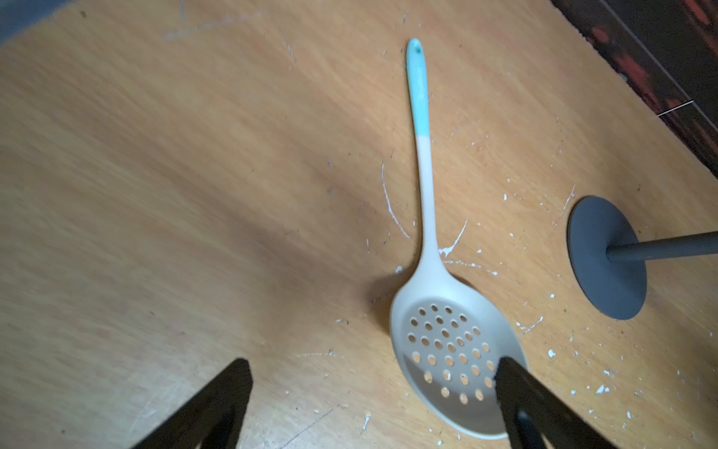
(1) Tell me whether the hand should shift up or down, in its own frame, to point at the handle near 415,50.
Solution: It's up in the gripper's frame.
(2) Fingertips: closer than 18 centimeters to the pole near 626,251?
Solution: Nope.
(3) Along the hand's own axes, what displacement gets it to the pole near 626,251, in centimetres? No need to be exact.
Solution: Shift 29 centimeters right, 6 centimeters down and 18 centimeters forward.
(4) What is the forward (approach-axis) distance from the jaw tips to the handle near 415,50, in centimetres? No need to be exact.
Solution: Close to 24 centimeters.
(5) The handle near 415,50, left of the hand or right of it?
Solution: My answer: right.
